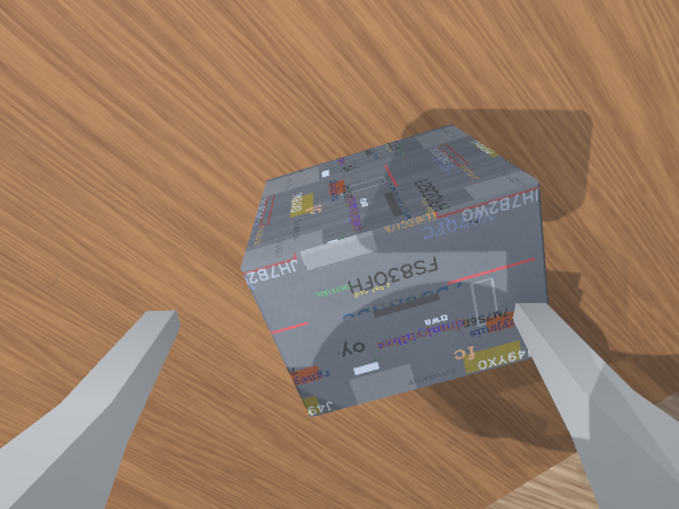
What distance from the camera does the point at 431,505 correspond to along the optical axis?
0.824 ft

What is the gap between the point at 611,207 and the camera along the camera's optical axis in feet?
0.56

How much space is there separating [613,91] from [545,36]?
0.109ft

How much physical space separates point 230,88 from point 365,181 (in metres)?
0.06

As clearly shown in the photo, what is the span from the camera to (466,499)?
0.25 metres

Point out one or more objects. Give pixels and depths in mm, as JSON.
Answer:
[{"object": "box", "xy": [397, 266], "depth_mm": 100}]

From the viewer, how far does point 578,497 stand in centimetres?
25.7

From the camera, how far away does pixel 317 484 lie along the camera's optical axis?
0.775ft

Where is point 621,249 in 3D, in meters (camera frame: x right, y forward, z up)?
(0.118, 0.181, 0.002)

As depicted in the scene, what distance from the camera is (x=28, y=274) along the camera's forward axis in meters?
0.17

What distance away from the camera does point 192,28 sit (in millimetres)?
136

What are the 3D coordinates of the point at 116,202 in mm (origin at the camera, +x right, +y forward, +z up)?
(-80, 159, 19)

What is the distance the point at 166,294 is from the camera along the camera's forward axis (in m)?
0.18

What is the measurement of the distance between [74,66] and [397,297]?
124mm
